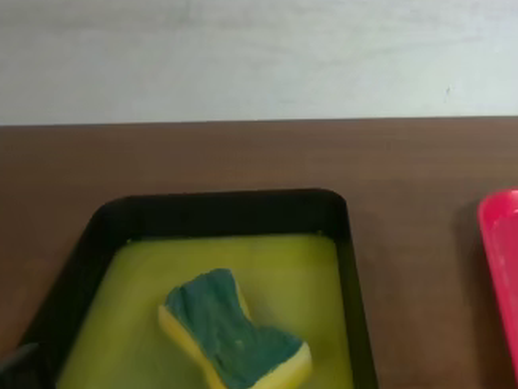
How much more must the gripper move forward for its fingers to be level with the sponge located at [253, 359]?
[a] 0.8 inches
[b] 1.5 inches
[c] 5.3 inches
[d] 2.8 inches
[c]
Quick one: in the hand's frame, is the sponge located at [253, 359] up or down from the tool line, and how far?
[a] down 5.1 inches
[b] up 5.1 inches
[a]
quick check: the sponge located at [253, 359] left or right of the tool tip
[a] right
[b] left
[b]
